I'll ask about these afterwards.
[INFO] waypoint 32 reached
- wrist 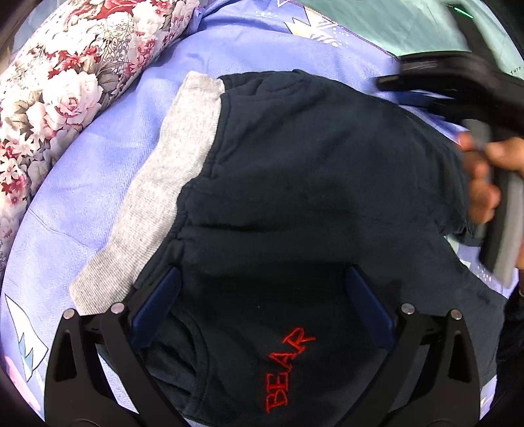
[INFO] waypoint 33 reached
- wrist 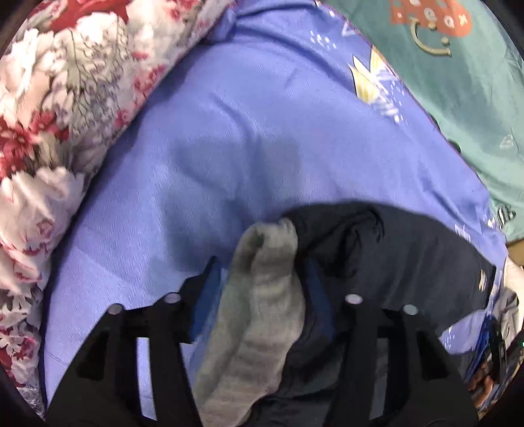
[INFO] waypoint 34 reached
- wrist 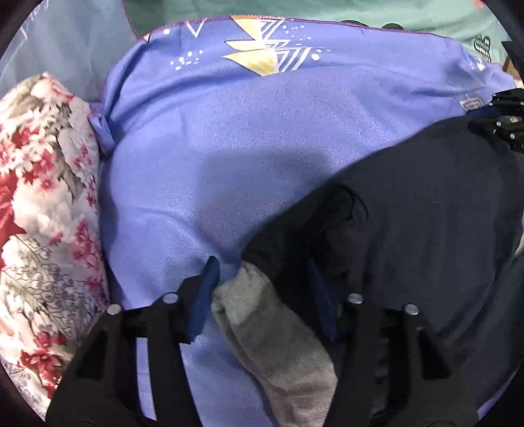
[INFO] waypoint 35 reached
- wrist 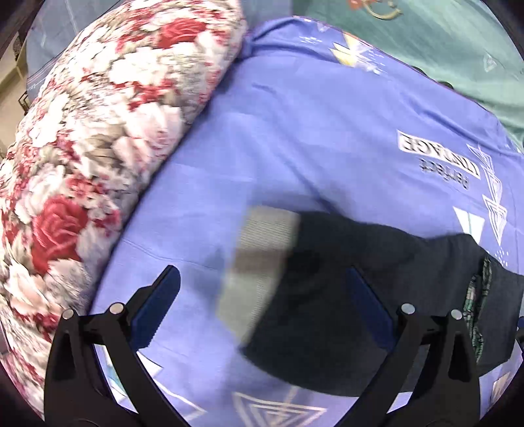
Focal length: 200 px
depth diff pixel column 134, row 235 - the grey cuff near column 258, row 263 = 6 centimetres.
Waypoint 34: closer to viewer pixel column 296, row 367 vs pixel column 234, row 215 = Pixel column 296, row 367.
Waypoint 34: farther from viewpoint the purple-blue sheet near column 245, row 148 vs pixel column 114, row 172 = Pixel column 114, row 172.
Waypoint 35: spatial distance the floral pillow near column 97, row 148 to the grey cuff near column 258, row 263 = 19 centimetres.
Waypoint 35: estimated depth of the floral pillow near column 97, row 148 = 14 centimetres.
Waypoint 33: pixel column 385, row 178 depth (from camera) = 18 centimetres.
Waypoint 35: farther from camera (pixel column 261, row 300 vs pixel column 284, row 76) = Pixel column 284, row 76.
